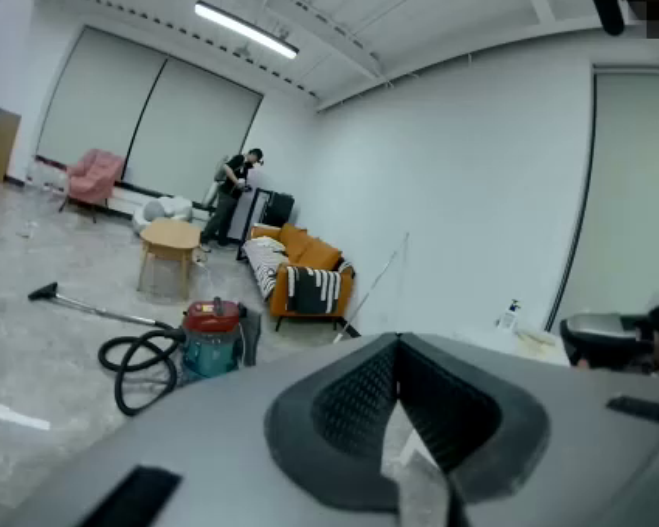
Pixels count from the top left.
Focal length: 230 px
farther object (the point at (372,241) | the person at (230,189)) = the person at (230,189)
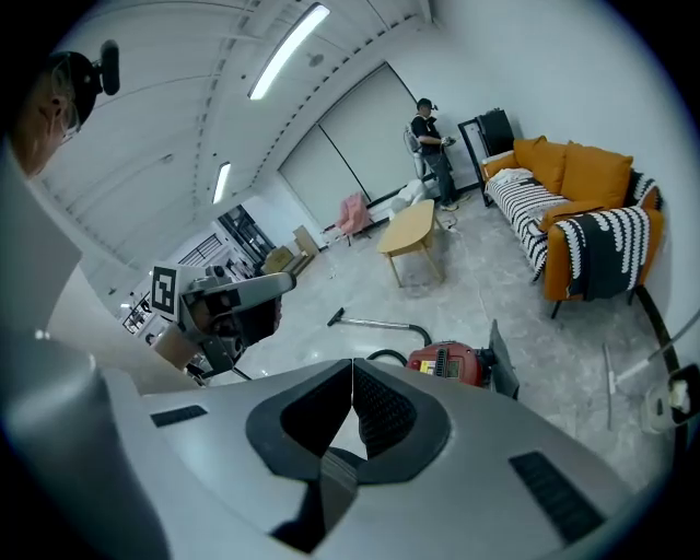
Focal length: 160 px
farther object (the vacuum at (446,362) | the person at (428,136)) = the person
